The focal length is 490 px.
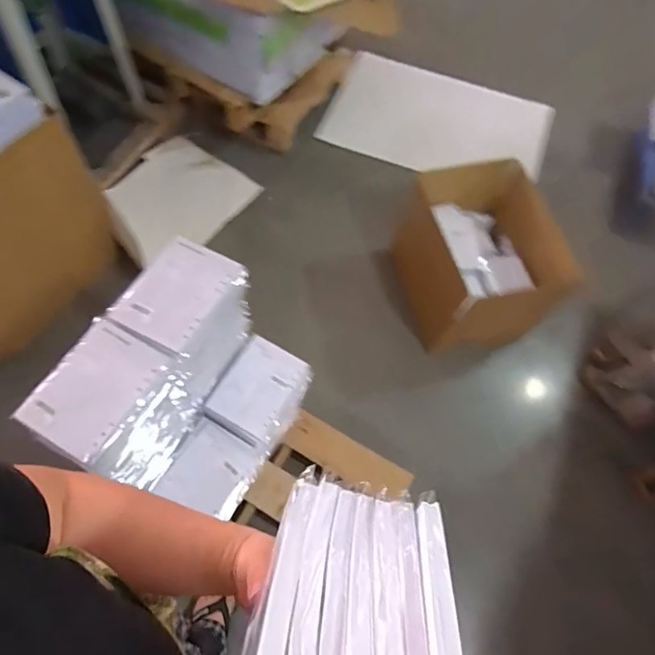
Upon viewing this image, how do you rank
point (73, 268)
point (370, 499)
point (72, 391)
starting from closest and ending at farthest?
1. point (370, 499)
2. point (72, 391)
3. point (73, 268)

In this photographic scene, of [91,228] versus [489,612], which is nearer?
[91,228]

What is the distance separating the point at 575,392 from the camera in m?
1.727

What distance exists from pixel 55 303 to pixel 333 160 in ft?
3.887

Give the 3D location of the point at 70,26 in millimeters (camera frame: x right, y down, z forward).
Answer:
(-920, -1071, 1792)

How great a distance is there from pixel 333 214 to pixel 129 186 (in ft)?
2.539

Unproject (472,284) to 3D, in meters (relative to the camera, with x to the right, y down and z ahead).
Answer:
(0.466, -0.134, 1.644)

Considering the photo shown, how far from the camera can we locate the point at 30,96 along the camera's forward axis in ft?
4.016

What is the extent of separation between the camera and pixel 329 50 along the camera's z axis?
2.090 meters

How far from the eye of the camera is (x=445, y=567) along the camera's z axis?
0.925 ft

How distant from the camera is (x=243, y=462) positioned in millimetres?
1045

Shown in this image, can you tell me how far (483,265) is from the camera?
1.649 metres

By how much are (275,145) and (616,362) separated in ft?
4.741

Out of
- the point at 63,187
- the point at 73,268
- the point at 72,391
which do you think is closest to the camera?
the point at 72,391

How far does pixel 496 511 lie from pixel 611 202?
141.3 cm

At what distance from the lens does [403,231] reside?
187.5cm

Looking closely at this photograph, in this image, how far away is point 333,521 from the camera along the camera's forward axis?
1.005ft

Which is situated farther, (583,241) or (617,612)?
(583,241)

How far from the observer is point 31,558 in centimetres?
25.1

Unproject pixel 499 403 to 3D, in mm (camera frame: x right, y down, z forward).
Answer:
(641, 289, 1875)

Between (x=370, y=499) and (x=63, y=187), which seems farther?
(x=63, y=187)

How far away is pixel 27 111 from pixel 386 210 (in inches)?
46.90

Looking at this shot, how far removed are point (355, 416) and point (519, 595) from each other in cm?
83.3
